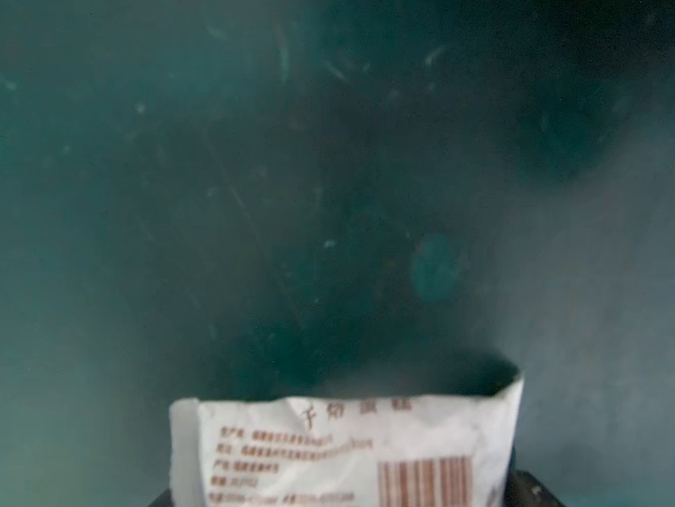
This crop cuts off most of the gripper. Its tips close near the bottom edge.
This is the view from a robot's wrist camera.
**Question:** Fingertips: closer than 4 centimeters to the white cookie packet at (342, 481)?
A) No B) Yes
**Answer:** B) Yes

